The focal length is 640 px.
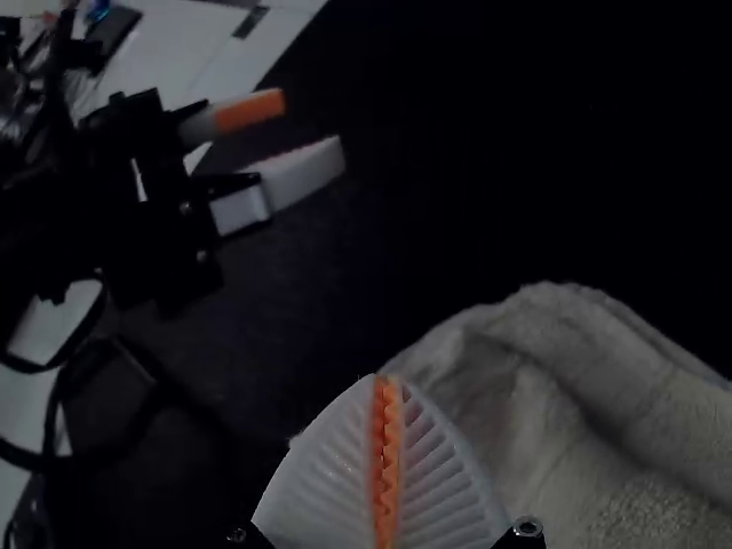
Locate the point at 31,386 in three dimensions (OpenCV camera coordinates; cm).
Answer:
(-39.0, 11.4, 61.2)

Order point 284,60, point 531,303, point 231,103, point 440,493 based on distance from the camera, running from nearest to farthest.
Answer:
point 440,493 → point 531,303 → point 231,103 → point 284,60

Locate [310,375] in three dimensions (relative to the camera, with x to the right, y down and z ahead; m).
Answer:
(-0.033, 0.046, 0.326)

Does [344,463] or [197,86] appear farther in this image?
[197,86]

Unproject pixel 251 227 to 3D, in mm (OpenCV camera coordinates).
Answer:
(-45, -21, 225)

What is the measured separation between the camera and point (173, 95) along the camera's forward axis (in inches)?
26.19

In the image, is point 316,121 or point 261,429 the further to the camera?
point 316,121

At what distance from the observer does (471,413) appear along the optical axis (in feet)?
0.706

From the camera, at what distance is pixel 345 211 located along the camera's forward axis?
36.4cm

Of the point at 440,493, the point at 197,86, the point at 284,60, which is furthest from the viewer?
the point at 197,86

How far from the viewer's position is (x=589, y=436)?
0.200 m

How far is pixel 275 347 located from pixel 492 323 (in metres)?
0.156

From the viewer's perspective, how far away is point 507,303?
24.0 cm

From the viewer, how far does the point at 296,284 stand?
0.365m

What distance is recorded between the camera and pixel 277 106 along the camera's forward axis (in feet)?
1.048

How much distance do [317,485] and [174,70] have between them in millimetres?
717

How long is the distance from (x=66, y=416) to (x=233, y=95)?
337mm

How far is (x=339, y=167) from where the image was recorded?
0.756ft

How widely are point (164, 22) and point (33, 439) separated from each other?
66.6 cm

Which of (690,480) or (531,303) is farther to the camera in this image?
(531,303)

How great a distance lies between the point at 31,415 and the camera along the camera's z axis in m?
0.583

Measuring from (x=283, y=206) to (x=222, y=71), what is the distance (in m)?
0.435
